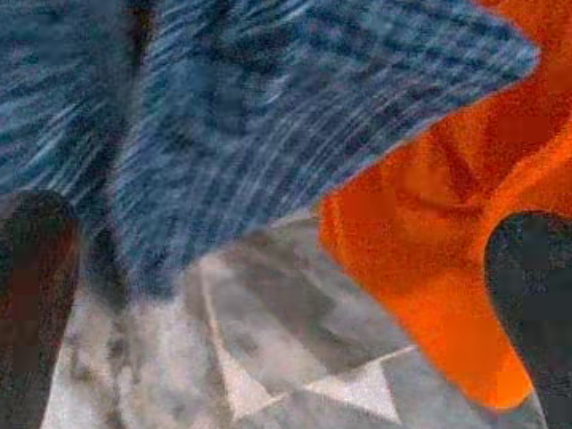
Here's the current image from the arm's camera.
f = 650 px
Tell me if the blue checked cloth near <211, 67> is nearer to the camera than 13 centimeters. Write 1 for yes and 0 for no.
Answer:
0
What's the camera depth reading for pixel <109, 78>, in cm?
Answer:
33.0 centimeters.
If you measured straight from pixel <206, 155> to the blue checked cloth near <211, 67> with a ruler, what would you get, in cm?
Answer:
5.8 centimeters.
